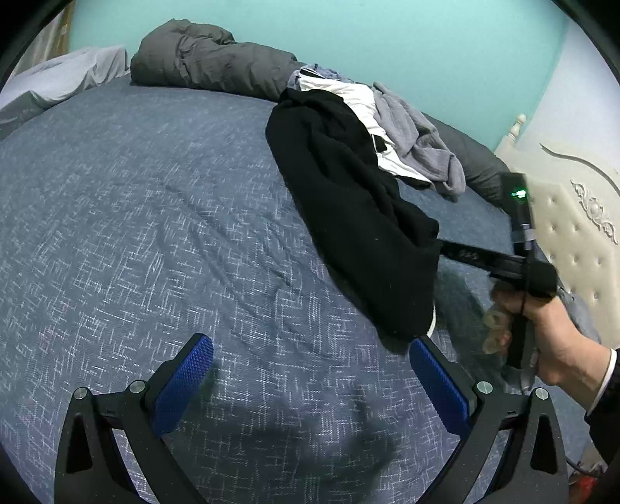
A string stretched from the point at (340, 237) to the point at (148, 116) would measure 464 millimeters.
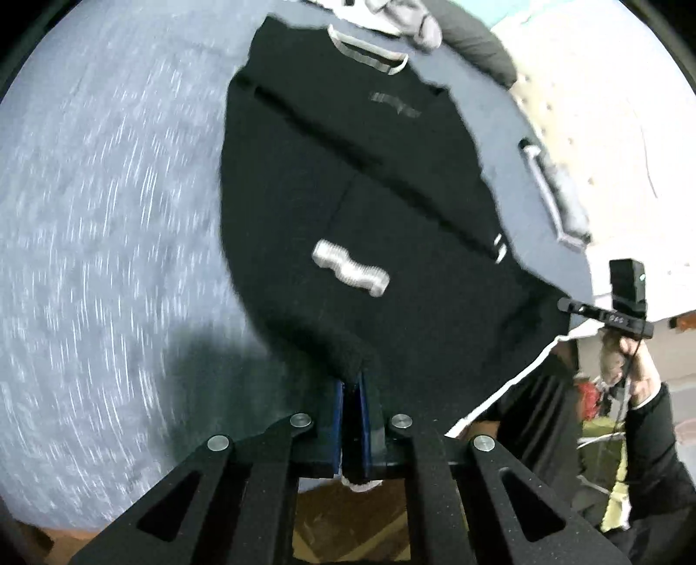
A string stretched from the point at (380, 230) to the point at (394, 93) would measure 287 millimeters.
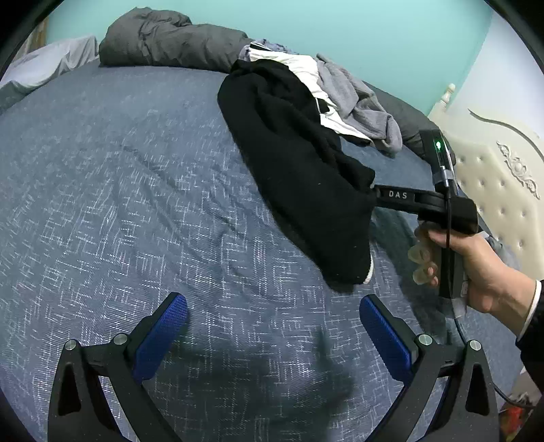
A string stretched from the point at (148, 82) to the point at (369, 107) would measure 669 millimeters.
